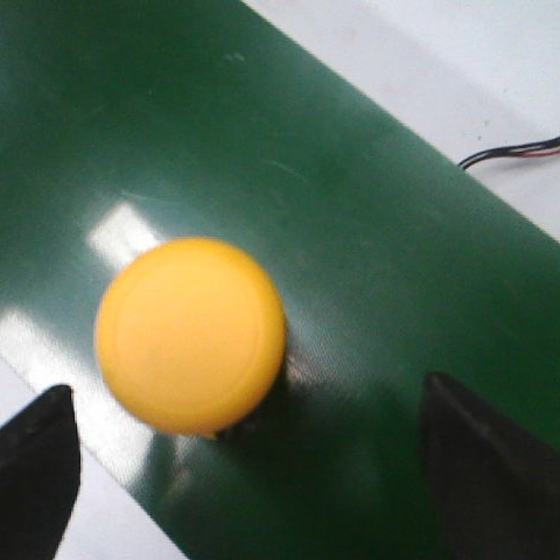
Looking at the yellow button, how wide is it?
4 centimeters
